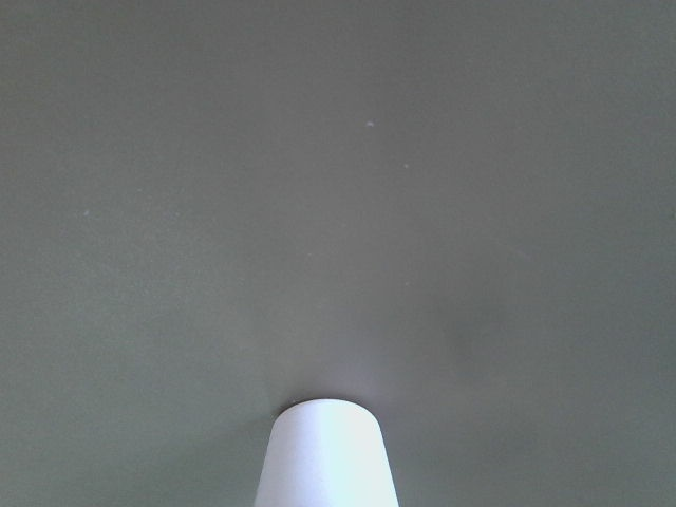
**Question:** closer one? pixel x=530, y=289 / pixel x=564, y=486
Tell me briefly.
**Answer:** The nearer to the camera, of pixel x=530, y=289 and pixel x=564, y=486, is pixel x=530, y=289.

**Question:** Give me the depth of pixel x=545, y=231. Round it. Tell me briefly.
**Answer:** From where the picture was taken, pixel x=545, y=231 is about 20 cm away.

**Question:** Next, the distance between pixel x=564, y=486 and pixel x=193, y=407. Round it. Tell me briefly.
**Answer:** In the real scene, pixel x=564, y=486 and pixel x=193, y=407 are separated by 25 cm, point to point.

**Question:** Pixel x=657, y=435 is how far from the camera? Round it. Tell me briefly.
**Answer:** Pixel x=657, y=435 sits 30 cm from the camera.

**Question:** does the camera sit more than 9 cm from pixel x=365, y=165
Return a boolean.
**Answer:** true

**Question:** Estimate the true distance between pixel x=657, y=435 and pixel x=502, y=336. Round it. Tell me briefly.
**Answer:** Pixel x=657, y=435 and pixel x=502, y=336 are 15 cm apart.

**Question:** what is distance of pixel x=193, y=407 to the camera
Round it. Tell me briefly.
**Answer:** Measured from the camera, pixel x=193, y=407 is 27 cm away.

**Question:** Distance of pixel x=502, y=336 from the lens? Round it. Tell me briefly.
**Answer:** From the viewpoint of this photo, pixel x=502, y=336 is 24 cm away.

